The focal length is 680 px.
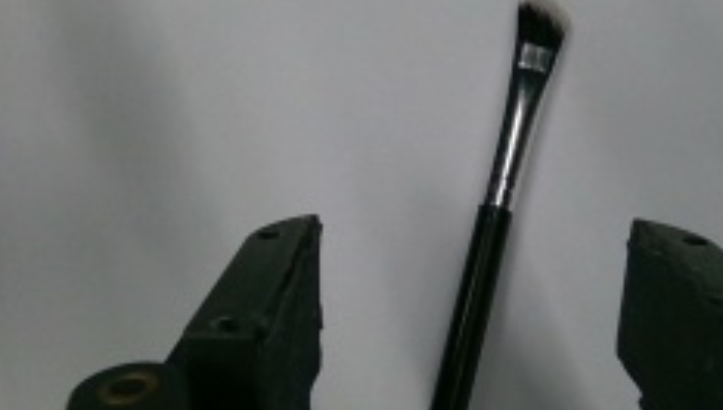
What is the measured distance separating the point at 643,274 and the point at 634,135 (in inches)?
2.65

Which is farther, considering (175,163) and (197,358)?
(175,163)

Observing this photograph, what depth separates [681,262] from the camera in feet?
0.268

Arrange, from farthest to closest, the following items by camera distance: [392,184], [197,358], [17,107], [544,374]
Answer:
1. [17,107]
2. [392,184]
3. [544,374]
4. [197,358]

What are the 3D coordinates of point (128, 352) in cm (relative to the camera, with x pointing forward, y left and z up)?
(15.6, 5.3, -3.4)

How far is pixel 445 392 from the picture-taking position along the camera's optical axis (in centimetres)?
13.8

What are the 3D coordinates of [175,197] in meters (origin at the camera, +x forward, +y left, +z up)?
(0.166, 0.045, 0.002)

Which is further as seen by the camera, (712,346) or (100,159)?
(100,159)

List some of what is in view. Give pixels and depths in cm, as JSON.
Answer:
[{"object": "thin make-up brush", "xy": [479, 296], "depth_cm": 14.2}]

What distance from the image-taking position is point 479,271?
14.3 cm

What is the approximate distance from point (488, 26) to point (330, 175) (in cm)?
5.3

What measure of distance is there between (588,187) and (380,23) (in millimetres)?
66

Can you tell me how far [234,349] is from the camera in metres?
0.070

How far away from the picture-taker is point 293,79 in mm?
170

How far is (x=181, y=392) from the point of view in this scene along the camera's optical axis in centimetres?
6.6

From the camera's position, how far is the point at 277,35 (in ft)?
0.574

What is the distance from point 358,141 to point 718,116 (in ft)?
0.267

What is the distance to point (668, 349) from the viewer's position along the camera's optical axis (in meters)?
0.083
